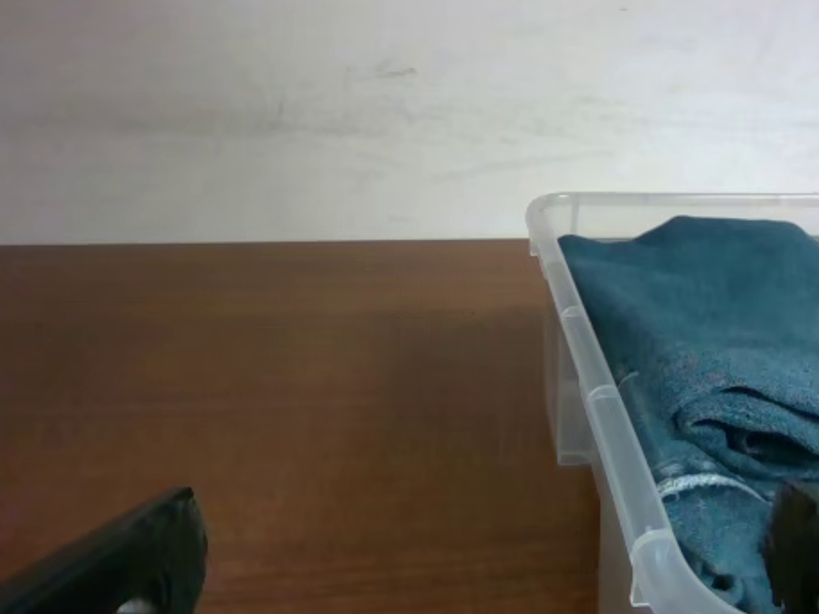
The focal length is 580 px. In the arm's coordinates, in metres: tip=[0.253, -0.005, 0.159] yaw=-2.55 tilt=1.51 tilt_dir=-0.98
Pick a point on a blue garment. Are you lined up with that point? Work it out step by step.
Blue garment: at (794, 378)
Spot straight below the gripper: below the image
Gap right in the image ≈ 0.097 m
Gap up in the image ≈ 0.084 m
Image right, in the arm's axes = (cos(yaw), sin(yaw)) = (cos(-2.55), sin(-2.55)) = (-0.830, -0.558)
Image up, in the arm's axes = (-sin(yaw), cos(yaw)) = (0.558, -0.830)
Move = gap right × image right + gap up × image up = 0.097 × (-0.830, -0.558) + 0.084 × (0.558, -0.830) = (-0.034, -0.124) m
New position = tip + move = (0.253, -0.005) + (-0.034, -0.124) = (0.219, -0.129) m
Length of the move = √((-0.034)² + (-0.124)²) = 0.129 m
Lined up (within 0.02 m)? 0.129 ≥ 0.02, so no
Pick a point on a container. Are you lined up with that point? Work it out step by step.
Container: at (655, 595)
Spot straight below the gripper: below the image
Gap right in the image ≈ 0.039 m
Gap up in the image ≈ 0.016 m
Image right, in the arm's axes = (cos(yaw), sin(yaw)) = (cos(-2.55), sin(-2.55)) = (-0.830, -0.558)
Image up, in the arm's axes = (-sin(yaw), cos(yaw)) = (0.558, -0.830)
Move = gap right × image right + gap up × image up = 0.039 × (-0.830, -0.558) + 0.016 × (0.558, -0.830) = (-0.023, -0.035) m
New position = tip + move = (0.253, -0.005) + (-0.023, -0.035) = (0.230, -0.040) m
Length of the move = √((-0.023)² + (-0.035)²) = 0.042 m
Lined up (within 0.02 m)? 0.042 ≥ 0.02, so no
